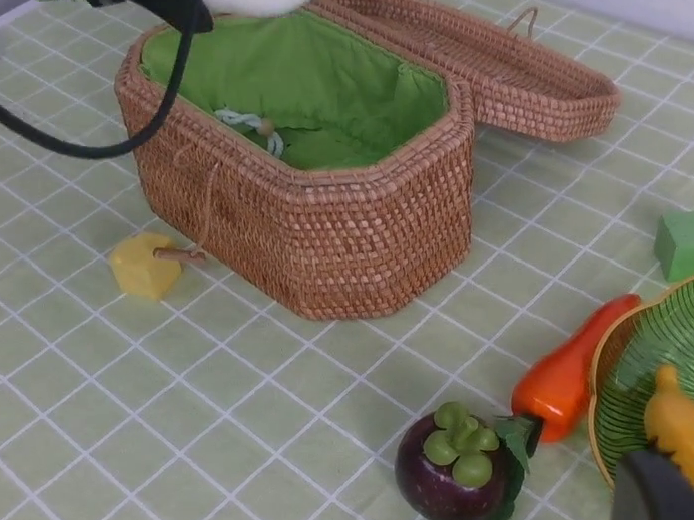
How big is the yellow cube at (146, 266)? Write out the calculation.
Real size ≈ 5.1 cm
Opposite edges: (134, 235), (159, 299)
Apparent size = sqrt((159 - 134)^2 + (299 - 235)^2) = 69 px
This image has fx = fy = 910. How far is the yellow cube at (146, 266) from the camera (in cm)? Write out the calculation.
Distance from the camera = focal length * real size / apparent size = 910 * 5.1 / 69 = 67.3 cm
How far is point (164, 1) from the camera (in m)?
0.474
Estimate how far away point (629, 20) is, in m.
0.888
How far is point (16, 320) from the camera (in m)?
0.676
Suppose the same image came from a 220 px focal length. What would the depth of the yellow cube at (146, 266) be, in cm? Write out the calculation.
Distance from the camera = focal length * real size / apparent size = 220 * 5.1 / 69 = 16.3 cm
